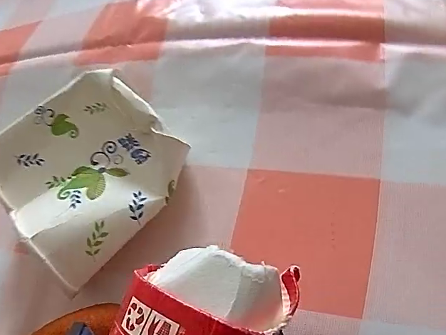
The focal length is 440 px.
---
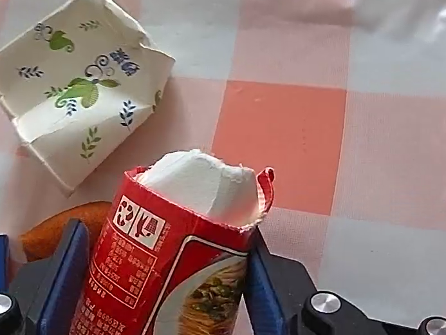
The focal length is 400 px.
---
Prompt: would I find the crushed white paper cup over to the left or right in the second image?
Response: Left

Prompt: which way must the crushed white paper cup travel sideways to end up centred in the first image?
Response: Right

